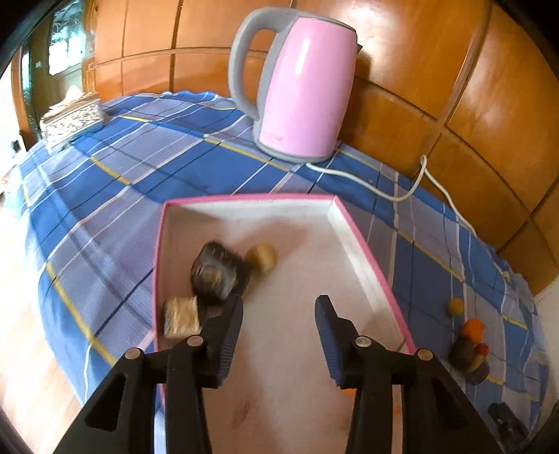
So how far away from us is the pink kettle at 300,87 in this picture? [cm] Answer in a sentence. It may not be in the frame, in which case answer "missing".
The pink kettle at 300,87 appears at a camera distance of 23.2 centimeters.
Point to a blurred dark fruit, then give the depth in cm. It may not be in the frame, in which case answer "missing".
215,276, 15.1 centimeters
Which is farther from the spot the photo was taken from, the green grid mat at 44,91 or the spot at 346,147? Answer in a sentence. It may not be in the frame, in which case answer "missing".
missing
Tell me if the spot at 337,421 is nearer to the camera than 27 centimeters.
yes
